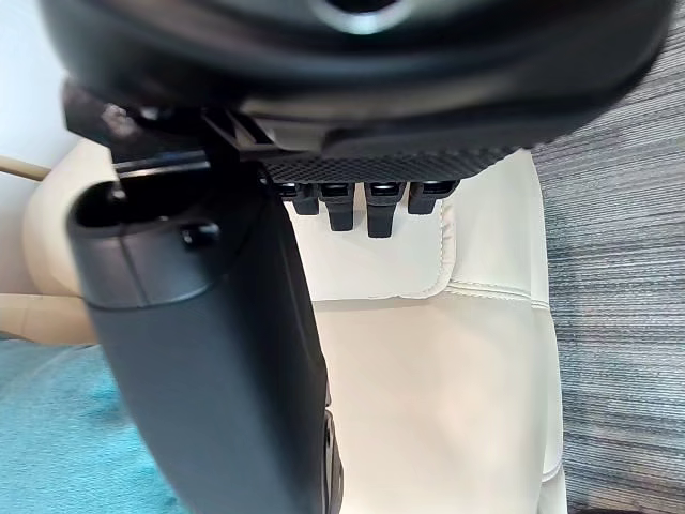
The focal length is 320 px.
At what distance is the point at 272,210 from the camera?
6.1cm

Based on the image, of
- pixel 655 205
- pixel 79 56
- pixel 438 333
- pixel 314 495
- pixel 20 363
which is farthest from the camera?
pixel 655 205

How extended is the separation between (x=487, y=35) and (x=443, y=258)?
18.5 cm

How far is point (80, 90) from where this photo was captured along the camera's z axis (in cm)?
4.7

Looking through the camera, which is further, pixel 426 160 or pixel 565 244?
pixel 565 244

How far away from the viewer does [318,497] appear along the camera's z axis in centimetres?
7.3

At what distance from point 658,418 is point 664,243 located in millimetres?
227

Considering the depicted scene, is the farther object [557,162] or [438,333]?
[557,162]

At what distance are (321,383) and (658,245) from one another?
1.794ft

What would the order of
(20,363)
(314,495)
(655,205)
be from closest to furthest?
(314,495) → (20,363) → (655,205)

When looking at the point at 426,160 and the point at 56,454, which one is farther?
the point at 56,454

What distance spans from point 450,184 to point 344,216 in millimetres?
67

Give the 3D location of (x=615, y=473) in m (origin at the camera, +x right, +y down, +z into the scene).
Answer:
(0.355, 0.283, 0.425)

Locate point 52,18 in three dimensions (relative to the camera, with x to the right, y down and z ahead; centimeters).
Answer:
(-3.7, -3.0, 3.8)

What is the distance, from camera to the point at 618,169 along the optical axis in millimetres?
462

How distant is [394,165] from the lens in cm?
7.7

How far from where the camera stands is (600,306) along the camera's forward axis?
457 mm

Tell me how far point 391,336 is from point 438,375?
0.135 feet

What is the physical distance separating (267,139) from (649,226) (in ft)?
1.859

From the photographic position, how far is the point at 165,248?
0.136 ft

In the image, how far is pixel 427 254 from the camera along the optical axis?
21.2 centimetres

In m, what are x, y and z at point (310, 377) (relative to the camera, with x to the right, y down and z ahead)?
(-0.008, 0.025, 0.069)

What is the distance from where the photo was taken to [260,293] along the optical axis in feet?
0.173
